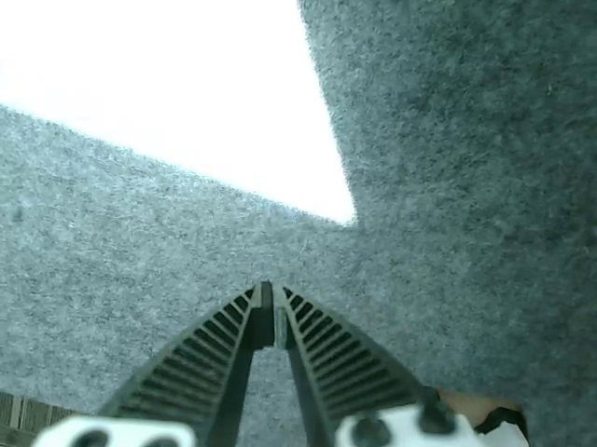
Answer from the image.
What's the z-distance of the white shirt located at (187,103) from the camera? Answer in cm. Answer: around 19.7 centimeters
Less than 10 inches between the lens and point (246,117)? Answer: yes
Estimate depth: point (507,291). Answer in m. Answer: around 0.226 meters
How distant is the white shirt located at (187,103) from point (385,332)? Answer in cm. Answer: around 15.9 centimeters
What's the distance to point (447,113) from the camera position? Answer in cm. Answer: around 19.5 centimeters
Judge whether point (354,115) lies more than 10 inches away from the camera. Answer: no
